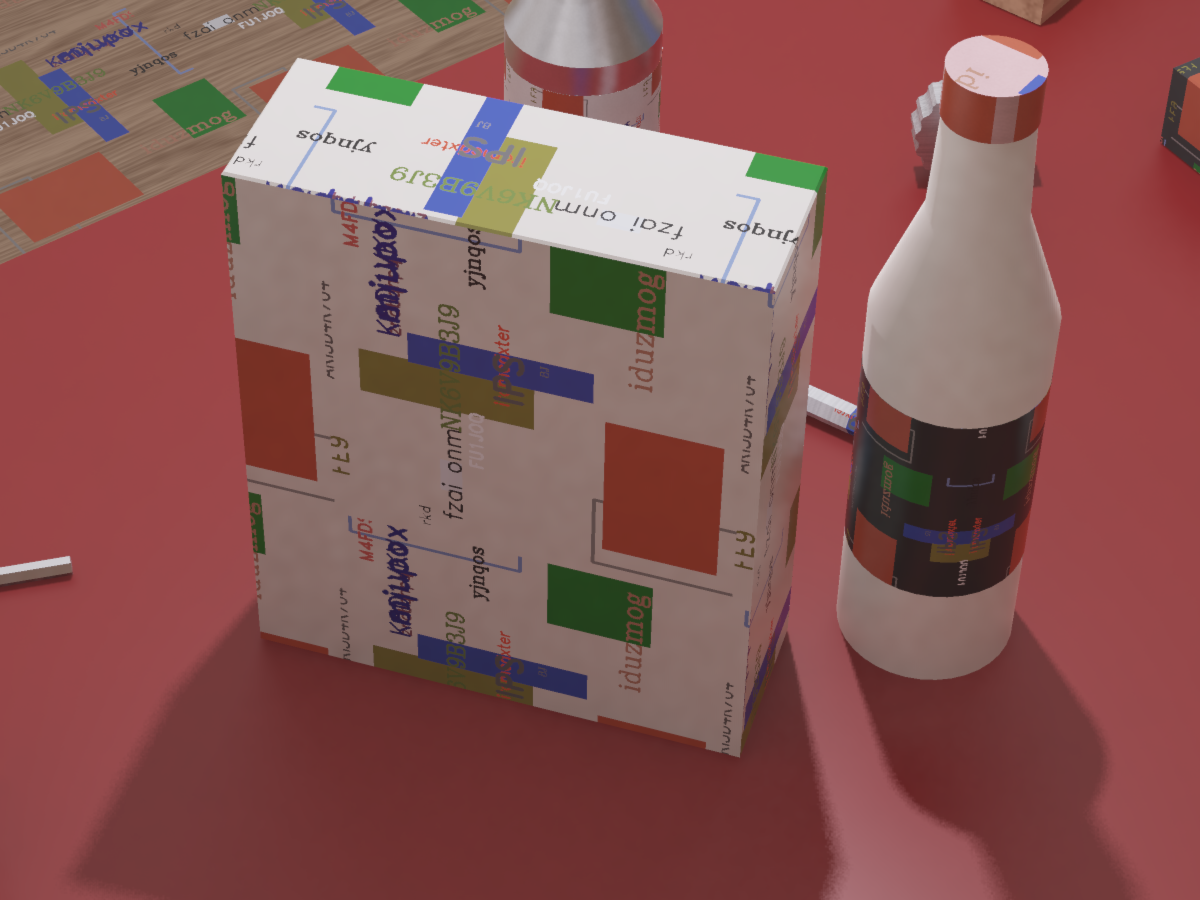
The box @ (523, 397) — depth?
Answer:
Somewhere near 91.7 centimetres.
how far away is the point at (928, 121) from the camera in this shot
Answer:
It's roughly 119.3 centimetres from the lens.
Measure the straight-line distance from the bottle @ (954, 386) to the box @ (523, 397).
Answer:
Best guess: 13.2 centimetres.
